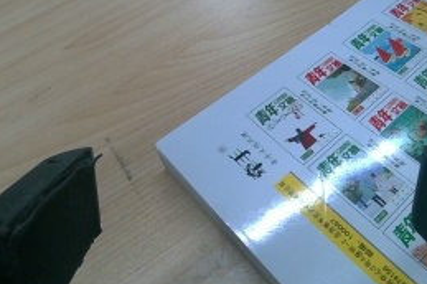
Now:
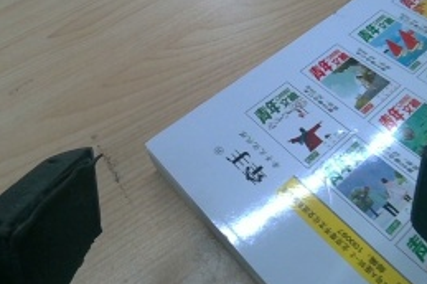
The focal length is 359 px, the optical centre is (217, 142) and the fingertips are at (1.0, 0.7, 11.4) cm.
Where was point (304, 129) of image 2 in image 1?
[300, 129]
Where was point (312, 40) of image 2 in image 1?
[308, 48]
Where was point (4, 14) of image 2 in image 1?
[23, 27]
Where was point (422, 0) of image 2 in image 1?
[411, 11]
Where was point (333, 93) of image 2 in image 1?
[327, 97]
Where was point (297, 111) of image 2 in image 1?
[294, 113]
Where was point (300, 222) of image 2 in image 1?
[297, 212]
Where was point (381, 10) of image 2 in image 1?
[372, 20]
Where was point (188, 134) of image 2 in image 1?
[194, 135]
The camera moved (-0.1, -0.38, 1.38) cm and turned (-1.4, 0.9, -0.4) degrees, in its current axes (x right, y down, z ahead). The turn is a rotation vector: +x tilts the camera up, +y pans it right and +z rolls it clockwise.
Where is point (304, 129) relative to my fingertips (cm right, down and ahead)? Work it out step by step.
Same point in image 1: (300, 129)
Lens distortion: small
Without the rotation = (300, 129) rotated by (1.4, -0.9, 0.4) degrees = (294, 121)
Parallax in x = 294 − 304 = -10 px
Pixels from centre = 294 − 217 = 77 px
Depth = (focal length × move right − pixels from centre × move ahead) ÷ parallax = (359 × (-0.1) − 77 × 1.38) ÷ (-10) = (-35.9 − 106.26) ÷ (-10) = -142.16 ÷ (-10) = 14.2 cm
Right of the camera = (x − centre x) × depth ÷ focal length = (304 − 217) × 14.2 ÷ 359 = 3.4 cm
Down from the camera = (y − centre y) × depth ÷ focal length = (129 − 142) × 14.2 ÷ 359 = -0.5 cm
Offset = (right, down, depth) − fingertips = (3.4, -0.5, 14.2) − (1.0, 0.7, 11.4) = (2.4, -1.2, 2.8) cm
Between the fingers? no
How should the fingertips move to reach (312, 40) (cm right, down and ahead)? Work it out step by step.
Same point in image 1: (308, 48)
Lens distortion: small
Without the rotation = (308, 48) rotated by (1.4, -0.9, 0.4) degrees = (303, 40)
Parallax in x = 303 − 312 = -9 px, too small to triangulate
Estimated depth ≈ 16.7 cm
Right of the camera = (x − centre x) × depth ÷ focal length = (312 − 217) × 16.7 ÷ 359 = 4.4 cm
Down from the camera = (y − centre y) × depth ÷ focal length = (40 − 142) × 16.7 ÷ 359 = -4.7 cm
Offset = (right, down, depth) − fingertips = (4.4, -4.7, 16.7) − (1.0, 0.7, 11.4) = (3.4, -5.4, 5.3) cm
Between the fingers? no
